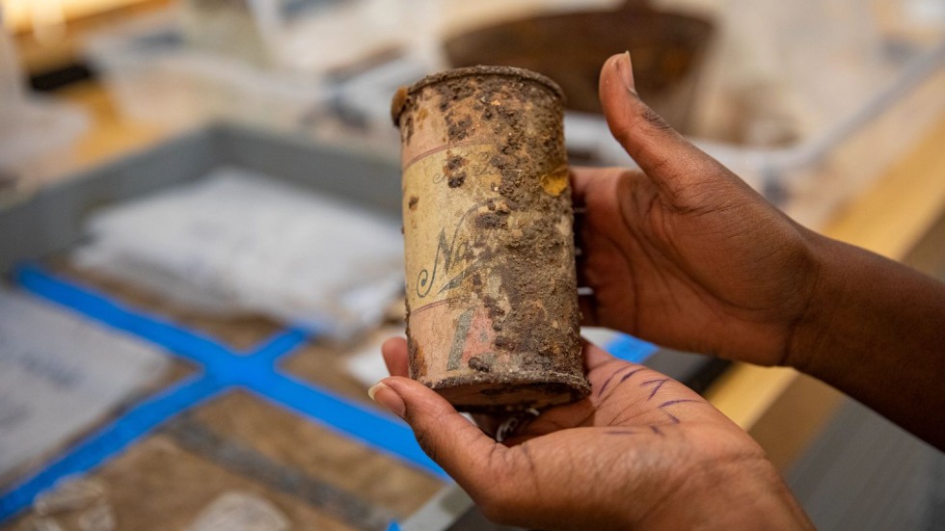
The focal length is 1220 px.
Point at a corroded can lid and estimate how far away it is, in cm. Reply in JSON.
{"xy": [470, 72], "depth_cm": 47.1}
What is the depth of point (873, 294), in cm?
50.5
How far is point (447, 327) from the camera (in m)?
0.456
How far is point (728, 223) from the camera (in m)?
0.486
